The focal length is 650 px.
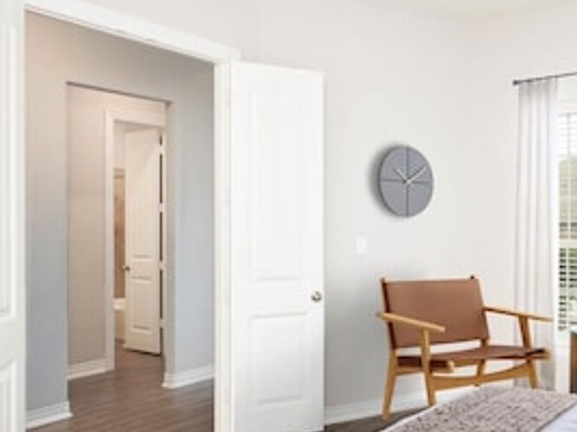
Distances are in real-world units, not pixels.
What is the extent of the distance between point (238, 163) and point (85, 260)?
2.48 meters

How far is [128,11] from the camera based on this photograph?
3.61 metres

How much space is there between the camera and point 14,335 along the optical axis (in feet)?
9.53

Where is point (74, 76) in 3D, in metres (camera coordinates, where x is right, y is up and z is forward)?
(-1.42, 0.97, 5.02)

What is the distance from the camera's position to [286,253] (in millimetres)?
4037

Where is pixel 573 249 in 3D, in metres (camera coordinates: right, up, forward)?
(2.00, -0.23, 4.30)

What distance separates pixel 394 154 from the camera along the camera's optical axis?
4559 mm

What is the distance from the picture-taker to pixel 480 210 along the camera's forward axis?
4768mm

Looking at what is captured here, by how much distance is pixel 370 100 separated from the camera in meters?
4.58

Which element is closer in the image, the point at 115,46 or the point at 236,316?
the point at 236,316

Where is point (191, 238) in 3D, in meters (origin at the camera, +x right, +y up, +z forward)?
(-0.75, -0.19, 5.76)

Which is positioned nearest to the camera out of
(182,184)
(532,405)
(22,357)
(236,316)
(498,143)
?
(532,405)

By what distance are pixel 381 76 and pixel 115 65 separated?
1988 mm

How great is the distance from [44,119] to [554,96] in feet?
11.4

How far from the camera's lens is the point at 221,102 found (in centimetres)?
401

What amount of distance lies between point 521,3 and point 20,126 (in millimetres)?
3200

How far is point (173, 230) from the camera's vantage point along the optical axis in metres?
5.67

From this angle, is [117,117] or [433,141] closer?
[433,141]

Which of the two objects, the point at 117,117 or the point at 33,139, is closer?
the point at 33,139

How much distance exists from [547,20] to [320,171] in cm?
198

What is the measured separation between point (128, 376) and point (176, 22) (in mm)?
3233

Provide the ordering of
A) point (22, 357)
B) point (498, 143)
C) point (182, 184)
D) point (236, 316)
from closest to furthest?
1. point (22, 357)
2. point (236, 316)
3. point (498, 143)
4. point (182, 184)

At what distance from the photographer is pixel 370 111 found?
4.58 metres
